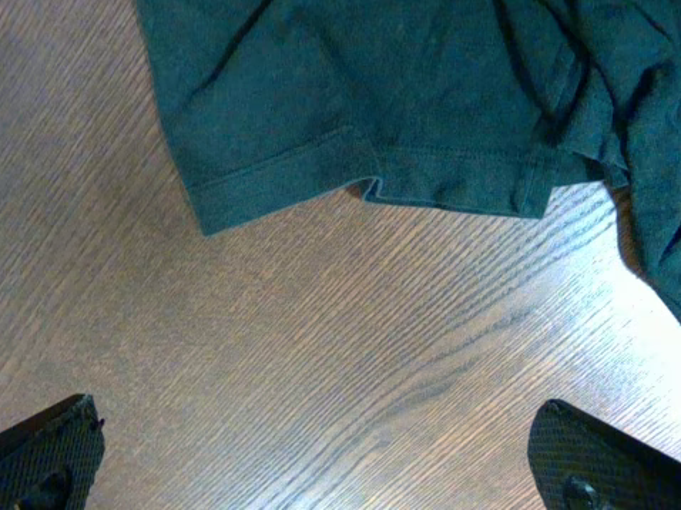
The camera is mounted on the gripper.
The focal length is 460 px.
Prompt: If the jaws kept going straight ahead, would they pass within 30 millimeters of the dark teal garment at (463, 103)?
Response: no

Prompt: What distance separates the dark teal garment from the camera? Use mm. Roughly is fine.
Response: approximately 196 millimeters

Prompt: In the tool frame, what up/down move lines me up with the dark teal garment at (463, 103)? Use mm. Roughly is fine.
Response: up: 47 millimeters

